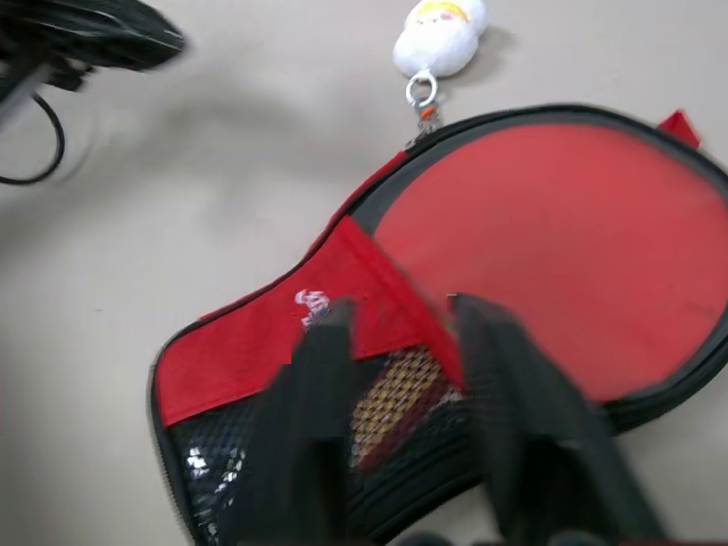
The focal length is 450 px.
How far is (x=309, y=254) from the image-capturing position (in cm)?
21.3

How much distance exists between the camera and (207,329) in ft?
0.662

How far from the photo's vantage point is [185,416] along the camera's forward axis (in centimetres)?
18.0

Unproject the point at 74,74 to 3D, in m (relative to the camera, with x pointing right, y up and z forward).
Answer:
(-0.140, 0.098, 0.218)

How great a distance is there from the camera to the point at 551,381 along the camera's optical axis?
0.230ft

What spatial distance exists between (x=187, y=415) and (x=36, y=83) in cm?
16.7

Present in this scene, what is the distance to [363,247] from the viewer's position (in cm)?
19.8

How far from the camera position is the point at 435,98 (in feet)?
0.871

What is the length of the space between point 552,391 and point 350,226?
145 millimetres

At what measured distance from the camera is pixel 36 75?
0.656ft

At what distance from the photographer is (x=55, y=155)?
0.314m

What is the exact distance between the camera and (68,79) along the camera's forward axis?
0.220 metres

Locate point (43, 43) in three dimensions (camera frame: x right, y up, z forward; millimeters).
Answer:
(-136, 99, 191)

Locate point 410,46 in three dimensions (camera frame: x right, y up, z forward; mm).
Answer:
(31, 134, 262)

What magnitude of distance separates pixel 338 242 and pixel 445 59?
0.447 ft

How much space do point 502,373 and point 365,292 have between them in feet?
0.394

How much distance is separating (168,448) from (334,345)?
5.23 inches

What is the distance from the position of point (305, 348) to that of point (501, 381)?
33mm
